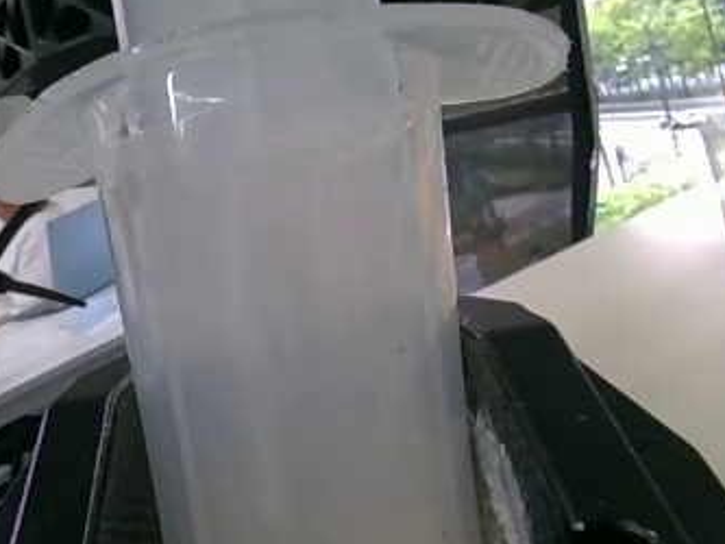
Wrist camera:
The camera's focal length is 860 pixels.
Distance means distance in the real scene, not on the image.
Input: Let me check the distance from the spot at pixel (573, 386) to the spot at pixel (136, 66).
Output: Approximately 0.046m.
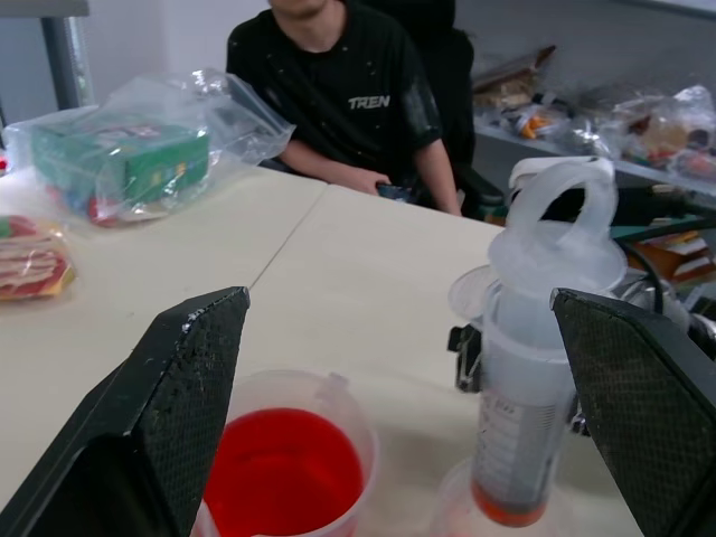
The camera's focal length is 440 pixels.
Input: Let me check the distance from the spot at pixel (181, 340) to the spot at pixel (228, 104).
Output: Approximately 0.626m.
